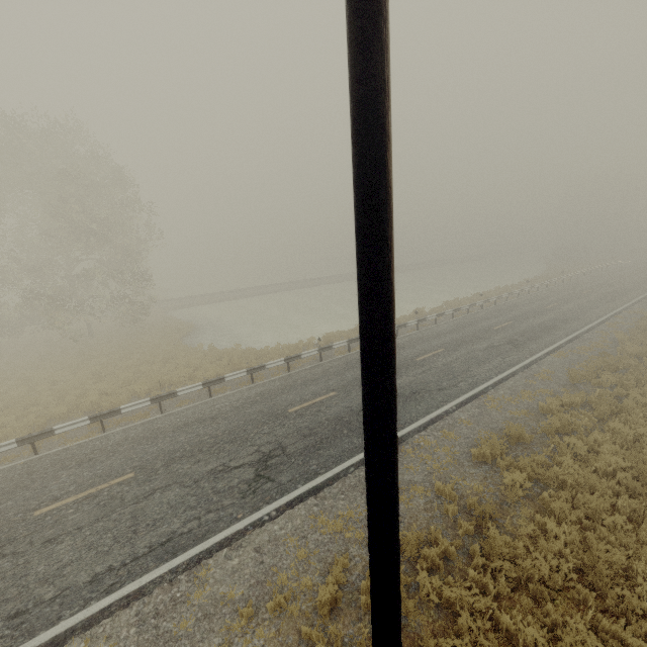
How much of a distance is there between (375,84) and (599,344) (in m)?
20.7

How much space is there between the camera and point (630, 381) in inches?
488

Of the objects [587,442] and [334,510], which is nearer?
[334,510]

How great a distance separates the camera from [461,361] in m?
15.7

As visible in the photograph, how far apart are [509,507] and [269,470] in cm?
610

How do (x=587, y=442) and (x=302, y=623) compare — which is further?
(x=587, y=442)

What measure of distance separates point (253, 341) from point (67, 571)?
718 inches

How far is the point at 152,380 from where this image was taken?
16891mm

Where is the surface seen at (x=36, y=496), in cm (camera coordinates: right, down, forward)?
(-780, 472, 880)

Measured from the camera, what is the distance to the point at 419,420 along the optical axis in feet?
36.7

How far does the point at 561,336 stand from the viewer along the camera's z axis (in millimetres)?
18312

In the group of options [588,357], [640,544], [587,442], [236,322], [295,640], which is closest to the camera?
[295,640]

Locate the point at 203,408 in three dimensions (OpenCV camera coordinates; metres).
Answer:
(-4.87, 3.48, 13.16)

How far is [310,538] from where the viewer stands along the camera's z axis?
720cm

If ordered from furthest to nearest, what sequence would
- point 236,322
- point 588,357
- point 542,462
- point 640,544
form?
point 236,322 > point 588,357 > point 542,462 > point 640,544

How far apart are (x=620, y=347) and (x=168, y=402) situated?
21.7 metres

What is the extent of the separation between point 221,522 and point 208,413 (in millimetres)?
5586

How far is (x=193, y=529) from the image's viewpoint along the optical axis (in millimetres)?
7457

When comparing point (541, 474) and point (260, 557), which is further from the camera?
point (541, 474)

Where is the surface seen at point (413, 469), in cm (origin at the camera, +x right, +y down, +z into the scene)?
(252, 407, 902)
